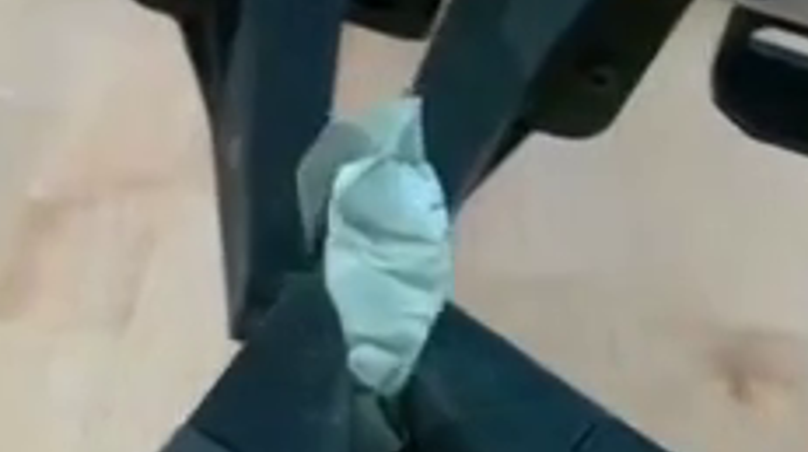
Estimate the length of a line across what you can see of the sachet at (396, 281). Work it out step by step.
Actual size ≈ 1.1 cm
Edges: (328, 298), (451, 269)
Apparent size = sqrt((451 - 328)^2 + (298 - 269)^2) = 126 px
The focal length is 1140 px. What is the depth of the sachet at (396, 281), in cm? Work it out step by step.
Distance = focal length * actual size / apparent size = 1140 * 1.1 / 126 = 10.0 cm
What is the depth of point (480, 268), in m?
0.328
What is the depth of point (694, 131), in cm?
37.3
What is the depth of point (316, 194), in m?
0.111
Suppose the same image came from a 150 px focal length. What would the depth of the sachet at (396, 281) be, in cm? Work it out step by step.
Distance = focal length * actual size / apparent size = 150 * 1.1 / 126 = 1.3 cm
